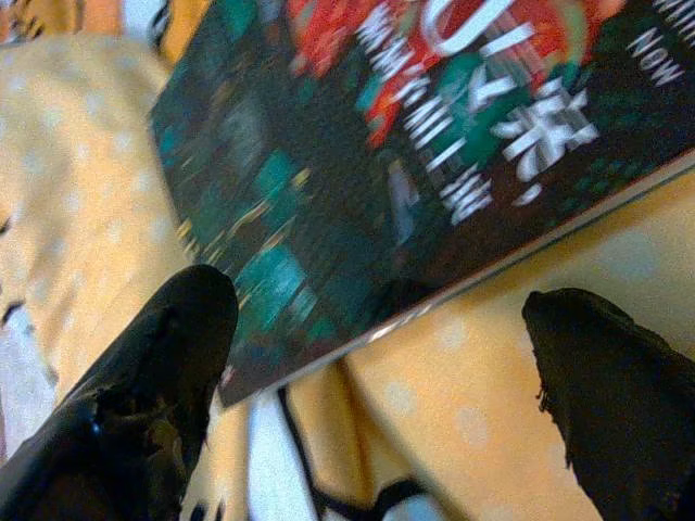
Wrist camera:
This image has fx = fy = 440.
Prompt: Quick one: depth of the book at [414, 151]?
[A] 10.9 cm
[B] 7.6 cm
Response: A

Prompt: Which one is closer to the lens, pixel [292, 236] or pixel [637, 178], in this image?
[A] pixel [292, 236]
[B] pixel [637, 178]
Response: B

Prompt: Estimate how far pixel [661, 39] lies from the book at [414, 151] in the physical scene.
[A] 17.8 cm
[B] 5.2 cm
[C] 9.6 cm
Response: B

Prompt: What is the distance between the camera and pixel [445, 106]?
[A] 10.2 cm
[B] 6.2 cm
Response: A

Prompt: which is nearer, pixel [661, 39] or pixel [189, 255]
[A] pixel [189, 255]
[B] pixel [661, 39]
Response: B

Prompt: In three-dimensional space, how far apart are pixel [445, 106] and pixel [292, 236]?
[A] 6.4 cm
[B] 1.7 cm
[C] 12.4 cm
[D] 3.3 cm
Response: A

Prompt: Find the depth of pixel [72, 297].
[A] 114.5 cm
[B] 23.1 cm
[C] 39.3 cm
[D] 67.1 cm
Response: B

